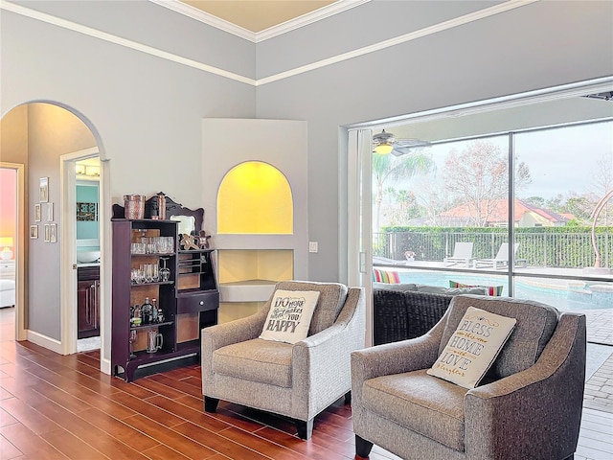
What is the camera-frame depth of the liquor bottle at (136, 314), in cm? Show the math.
Edges: (135, 304), (136, 326)
Actual size across the line of sight ≈ 19.7 cm
Apparent size = √((136 - 135)² + (326 - 304)²) = 22 px
Focal length ≈ 480 px
Distance = focal length · actual size / apparent size = 480 · 19.7 / 22 = 429.8 cm
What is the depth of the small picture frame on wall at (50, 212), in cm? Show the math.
Edges: (50, 202), (50, 222)
Actual size across the line of sight ≈ 21.9 cm
Apparent size = 222 - 202 = 20 px
Distance = focal length · actual size / apparent size = 480 · 21.9 / 20 = 525.6 cm
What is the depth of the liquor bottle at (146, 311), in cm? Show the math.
Edges: (146, 297), (146, 324)
Actual size across the line of sight ≈ 24.8 cm
Apparent size = 324 - 297 = 27 px
Distance = focal length · actual size / apparent size = 480 · 24.8 / 27 = 440.9 cm
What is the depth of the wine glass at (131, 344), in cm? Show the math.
Edges: (132, 330), (131, 358)
Actual size across the line of sight ≈ 26.2 cm
Apparent size = √((132 - 131)² + (358 - 330)²) = 28 px
Distance = focal length · actual size / apparent size = 480 · 26.2 / 28 = 449.1 cm
